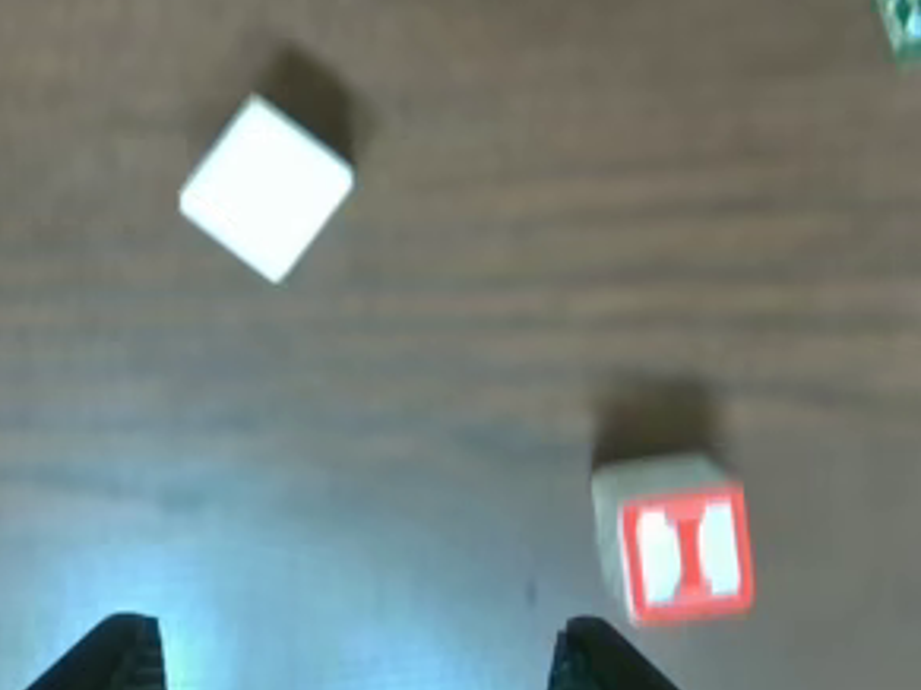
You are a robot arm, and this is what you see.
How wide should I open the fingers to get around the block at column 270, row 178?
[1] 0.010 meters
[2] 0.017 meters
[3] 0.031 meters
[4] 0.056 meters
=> 3
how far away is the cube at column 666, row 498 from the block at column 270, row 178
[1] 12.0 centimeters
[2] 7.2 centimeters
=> 1
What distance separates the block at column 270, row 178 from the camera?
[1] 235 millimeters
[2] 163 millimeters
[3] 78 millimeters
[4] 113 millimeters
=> 1
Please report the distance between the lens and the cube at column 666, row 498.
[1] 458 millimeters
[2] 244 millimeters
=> 2
